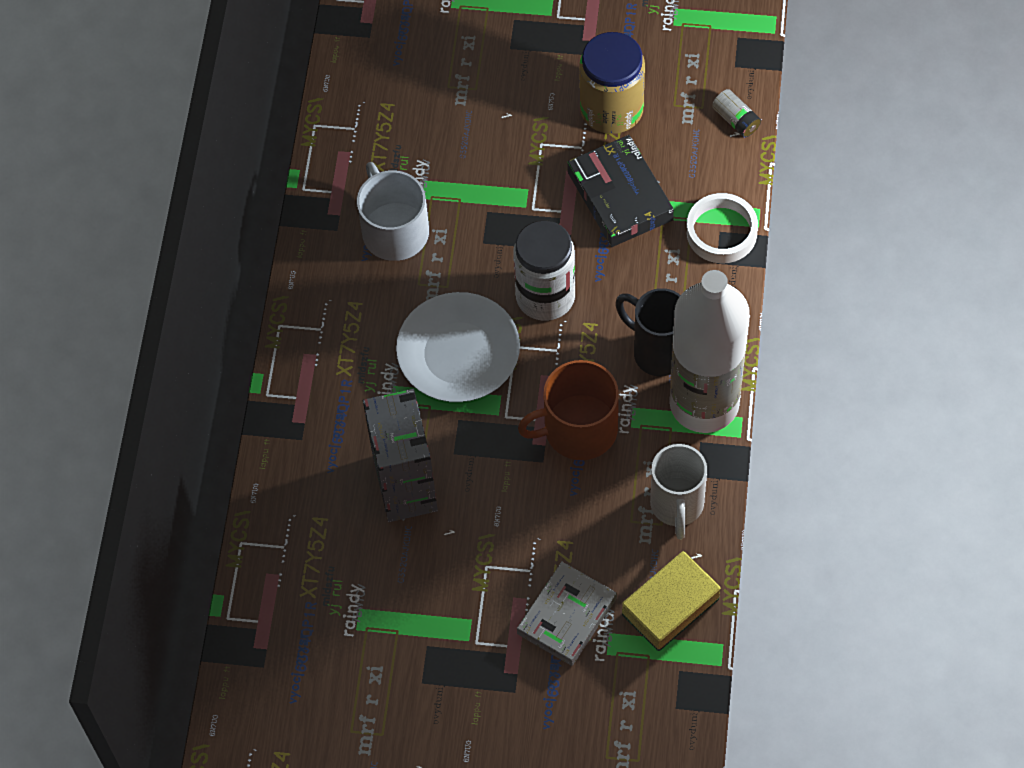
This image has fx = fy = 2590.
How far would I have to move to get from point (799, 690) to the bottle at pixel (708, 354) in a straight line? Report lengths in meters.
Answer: 0.94 m
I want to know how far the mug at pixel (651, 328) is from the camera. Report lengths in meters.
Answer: 3.29 m
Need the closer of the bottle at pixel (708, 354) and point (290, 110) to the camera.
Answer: the bottle at pixel (708, 354)
